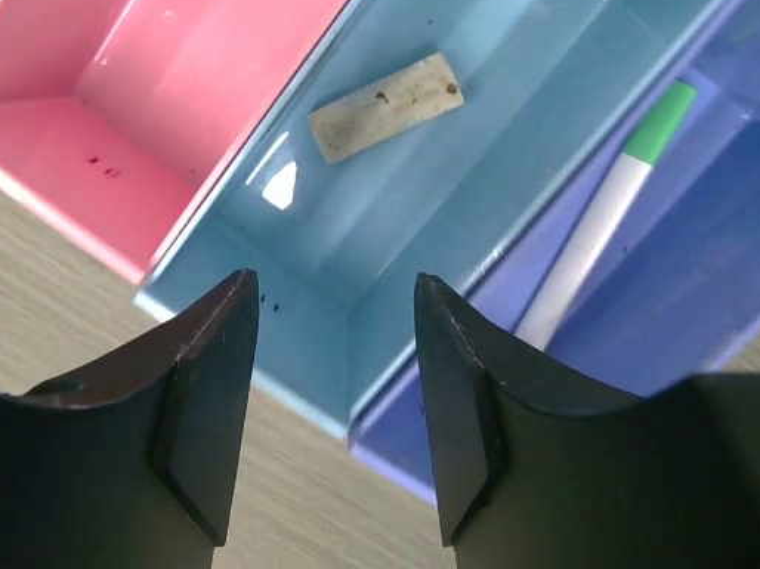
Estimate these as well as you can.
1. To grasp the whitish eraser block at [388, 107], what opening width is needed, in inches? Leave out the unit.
0.8
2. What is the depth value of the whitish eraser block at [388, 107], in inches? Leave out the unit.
8.1
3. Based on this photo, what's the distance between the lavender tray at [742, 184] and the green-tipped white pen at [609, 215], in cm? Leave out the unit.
4.4
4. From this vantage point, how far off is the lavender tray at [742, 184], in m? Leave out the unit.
0.201
